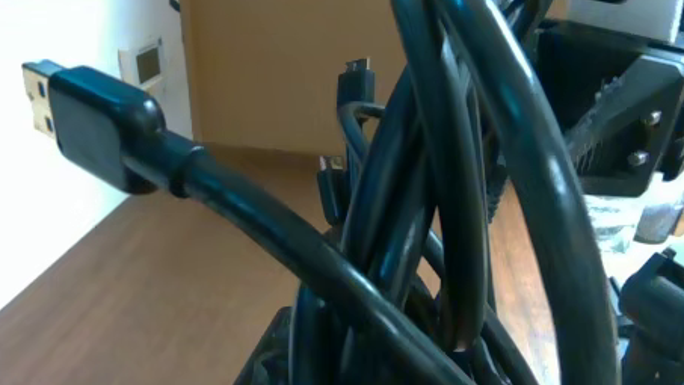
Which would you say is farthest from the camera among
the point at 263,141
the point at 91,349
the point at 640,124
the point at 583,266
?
the point at 263,141

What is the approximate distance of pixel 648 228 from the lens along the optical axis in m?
2.328

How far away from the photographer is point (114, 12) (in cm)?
77.9

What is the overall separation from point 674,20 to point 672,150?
0.061m

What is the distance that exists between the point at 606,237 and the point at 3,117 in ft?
7.417

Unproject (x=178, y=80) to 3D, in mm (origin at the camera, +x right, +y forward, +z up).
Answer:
(-345, 1019, 237)

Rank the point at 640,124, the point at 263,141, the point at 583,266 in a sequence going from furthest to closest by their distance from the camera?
the point at 263,141 → the point at 640,124 → the point at 583,266

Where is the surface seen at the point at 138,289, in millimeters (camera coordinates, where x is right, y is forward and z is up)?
(-279, 676, -132)

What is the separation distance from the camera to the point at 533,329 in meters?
0.631

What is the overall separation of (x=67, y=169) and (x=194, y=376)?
1.244 feet

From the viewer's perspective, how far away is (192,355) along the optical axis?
0.579 meters

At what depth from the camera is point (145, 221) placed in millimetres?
825

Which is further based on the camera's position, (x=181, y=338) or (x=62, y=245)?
(x=62, y=245)

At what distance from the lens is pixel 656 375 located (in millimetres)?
493

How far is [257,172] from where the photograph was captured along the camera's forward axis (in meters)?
1.004

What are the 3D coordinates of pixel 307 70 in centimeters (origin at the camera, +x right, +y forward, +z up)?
(-7.3, 101.4, 25.7)

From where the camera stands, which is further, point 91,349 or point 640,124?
point 91,349

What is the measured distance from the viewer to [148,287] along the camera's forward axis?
68.0 cm

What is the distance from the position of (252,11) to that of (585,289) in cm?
101.0

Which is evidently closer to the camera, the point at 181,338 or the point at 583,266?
the point at 583,266

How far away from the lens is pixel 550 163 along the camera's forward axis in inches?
2.59

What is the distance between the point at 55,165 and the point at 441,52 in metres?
0.750

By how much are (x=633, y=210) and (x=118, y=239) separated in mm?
2120
